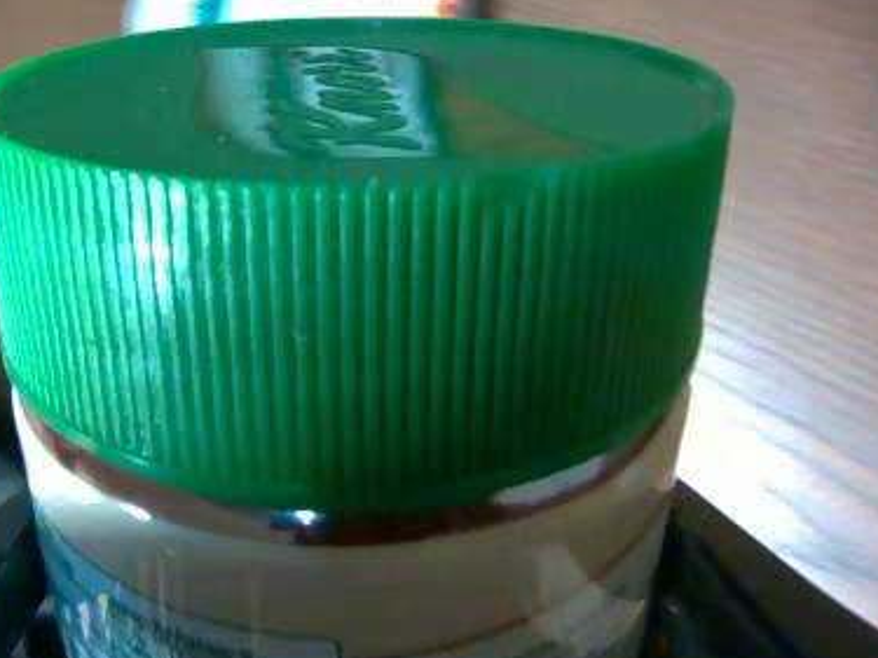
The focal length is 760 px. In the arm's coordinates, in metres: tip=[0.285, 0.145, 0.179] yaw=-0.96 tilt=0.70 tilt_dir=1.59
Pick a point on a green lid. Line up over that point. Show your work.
Green lid: pixel (347, 221)
Spot straight below the gripper: (669, 326)
Offset right in the picture ≈ 0.024 m, ignoring height (the point only appears left of the landing spot because of the viewpoint)
Offset up in the picture ≈ 0.039 m
Picture right, in the arm's axes = (cos(yaw), sin(yaw)) = (cos(-0.96), sin(-0.96)) = (0.574, -0.819)
Picture up, in the arm's axes = (-sin(yaw), cos(yaw)) = (0.819, 0.574)
Move = offset right × picture right + offset up × picture up = 0.024 × (0.574, -0.819) + 0.039 × (0.819, 0.574) = (0.046, 0.003) m
Goal = tip + move = (0.285, 0.145) + (0.046, 0.003) = (0.331, 0.148) m
Length of the move = √(0.046² + 0.003²) = 0.046 m
Lined up before moving (within 0.02 m)? 0.046 ≥ 0.02, so no
